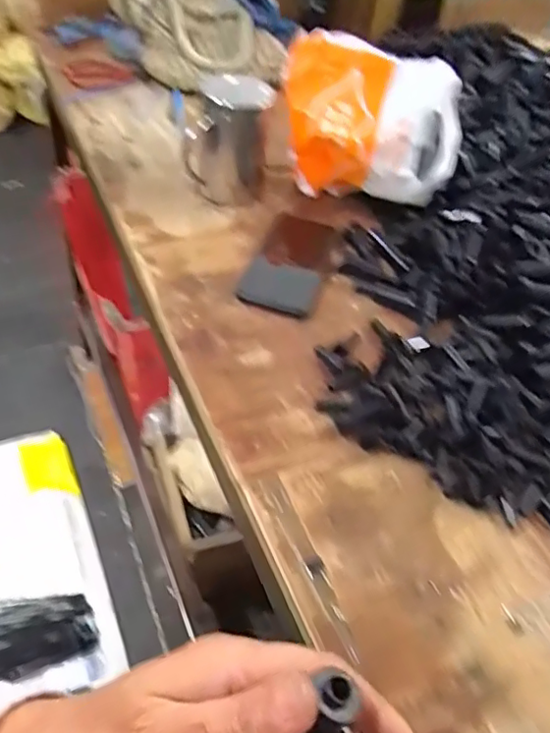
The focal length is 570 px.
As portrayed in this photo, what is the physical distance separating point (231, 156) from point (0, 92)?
1.718 meters

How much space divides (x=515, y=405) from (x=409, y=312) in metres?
0.145

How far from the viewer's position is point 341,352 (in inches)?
19.95

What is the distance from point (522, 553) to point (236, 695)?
0.279 metres

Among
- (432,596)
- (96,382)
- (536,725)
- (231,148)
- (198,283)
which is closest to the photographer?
(536,725)

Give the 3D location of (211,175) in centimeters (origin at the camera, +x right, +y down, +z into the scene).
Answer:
(-7.3, -21.9, 65.6)

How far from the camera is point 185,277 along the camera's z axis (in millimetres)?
562

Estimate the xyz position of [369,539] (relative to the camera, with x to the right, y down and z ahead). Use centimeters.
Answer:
(6.7, 12.2, 40.3)

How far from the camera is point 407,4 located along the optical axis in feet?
3.787

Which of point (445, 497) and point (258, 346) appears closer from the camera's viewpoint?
point (445, 497)

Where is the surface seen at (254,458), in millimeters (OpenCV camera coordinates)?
(-15, 70, 435)

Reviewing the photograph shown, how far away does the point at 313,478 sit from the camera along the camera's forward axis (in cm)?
43.1

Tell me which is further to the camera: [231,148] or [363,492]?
[231,148]

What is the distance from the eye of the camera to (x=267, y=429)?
0.455 meters

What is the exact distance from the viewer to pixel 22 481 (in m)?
1.168

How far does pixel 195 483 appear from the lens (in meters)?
0.959

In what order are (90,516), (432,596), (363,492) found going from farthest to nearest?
(90,516), (363,492), (432,596)

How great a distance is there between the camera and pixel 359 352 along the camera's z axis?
1.745 feet

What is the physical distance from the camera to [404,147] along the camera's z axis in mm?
611

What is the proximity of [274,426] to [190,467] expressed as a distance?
52.9 cm

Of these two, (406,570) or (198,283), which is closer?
(406,570)

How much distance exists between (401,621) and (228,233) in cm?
43.4

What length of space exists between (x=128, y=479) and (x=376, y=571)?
0.926 m
